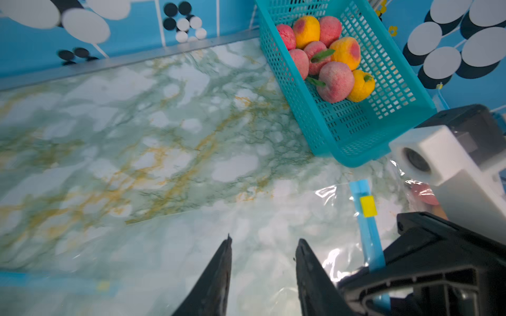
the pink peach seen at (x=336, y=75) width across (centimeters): 7.0
